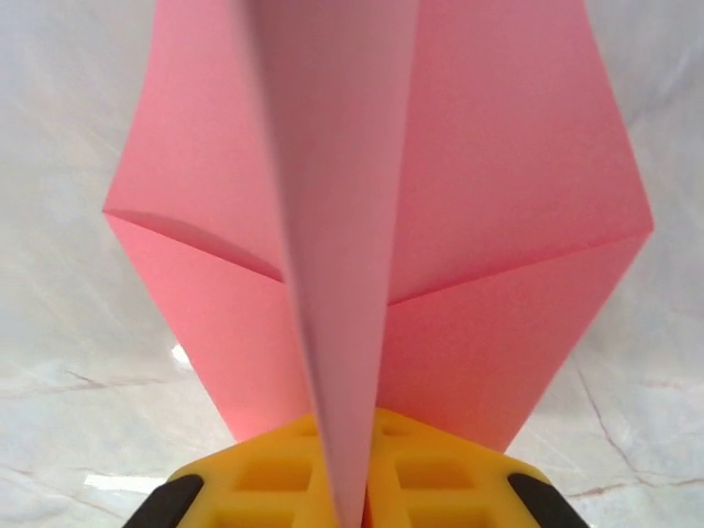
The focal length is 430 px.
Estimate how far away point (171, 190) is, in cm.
8.8
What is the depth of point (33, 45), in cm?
8.5
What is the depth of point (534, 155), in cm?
7.7
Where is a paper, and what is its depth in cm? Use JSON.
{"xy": [216, 189], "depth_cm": 8.6}
